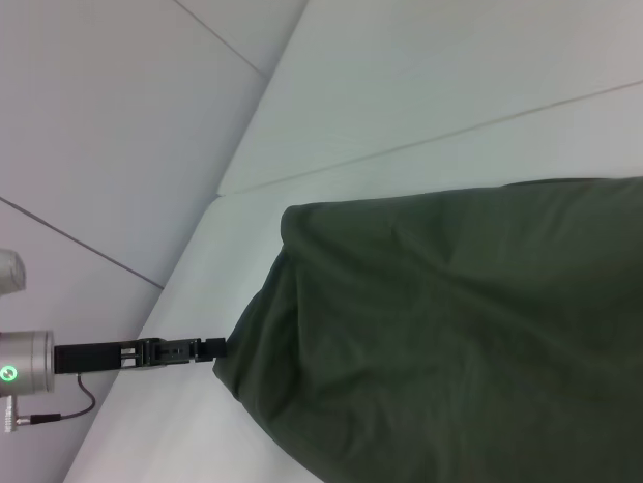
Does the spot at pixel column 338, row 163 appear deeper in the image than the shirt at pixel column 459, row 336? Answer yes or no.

yes

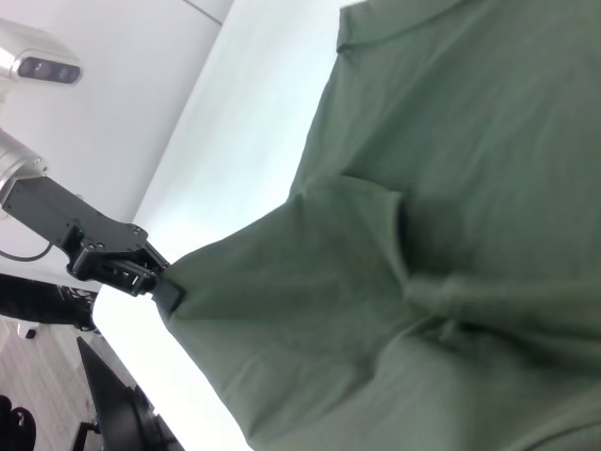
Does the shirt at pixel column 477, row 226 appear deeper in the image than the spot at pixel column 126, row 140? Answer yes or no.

no

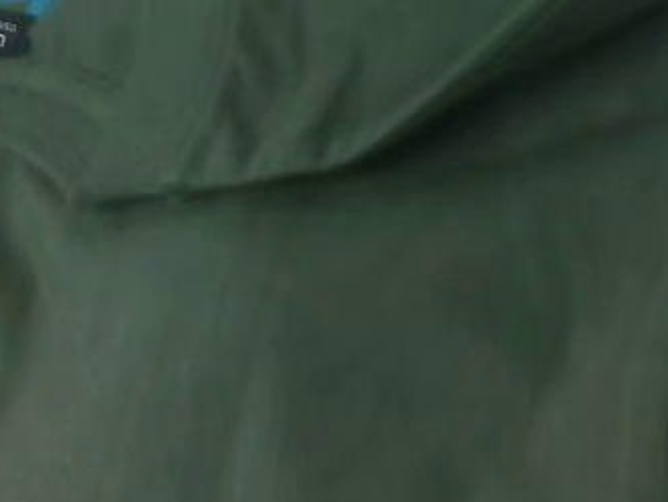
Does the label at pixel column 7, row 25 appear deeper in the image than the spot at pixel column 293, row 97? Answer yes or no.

yes

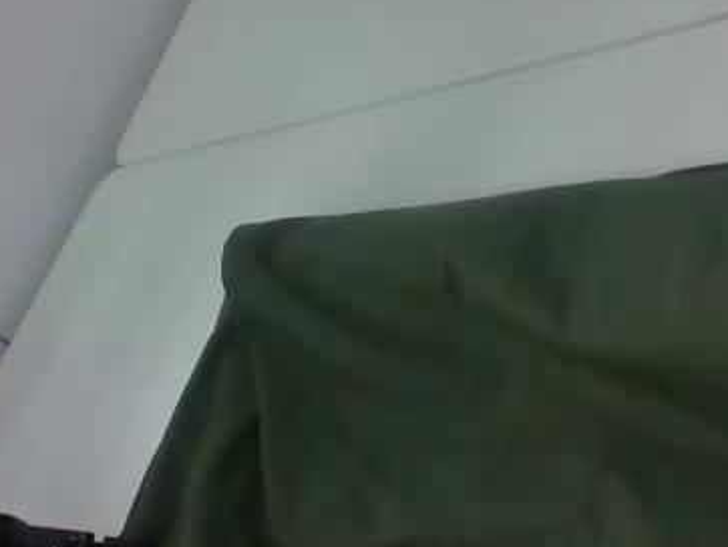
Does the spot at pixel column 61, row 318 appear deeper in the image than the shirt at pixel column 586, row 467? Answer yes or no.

yes

